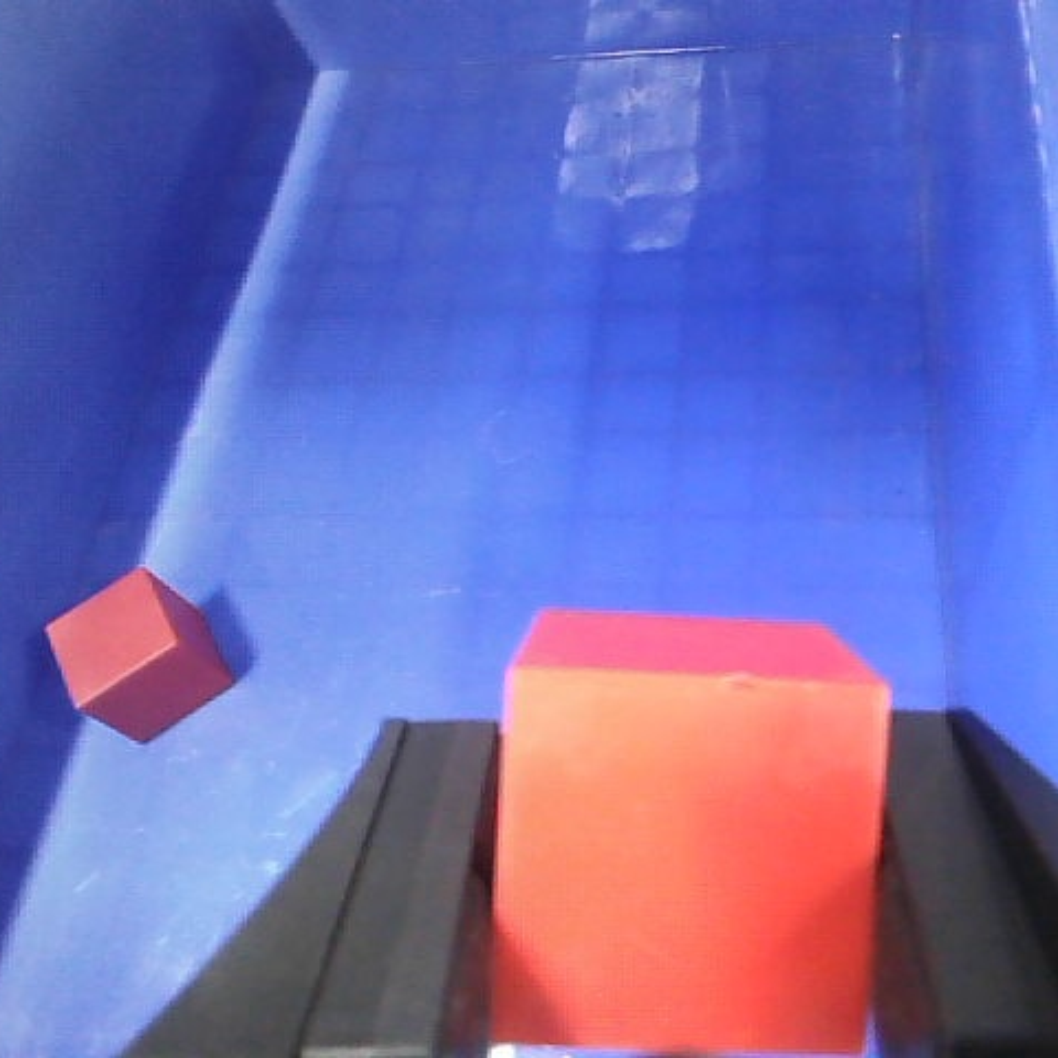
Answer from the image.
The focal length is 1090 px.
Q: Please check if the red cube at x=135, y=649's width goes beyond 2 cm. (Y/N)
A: Y
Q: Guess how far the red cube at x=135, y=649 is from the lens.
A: about 0.350 m
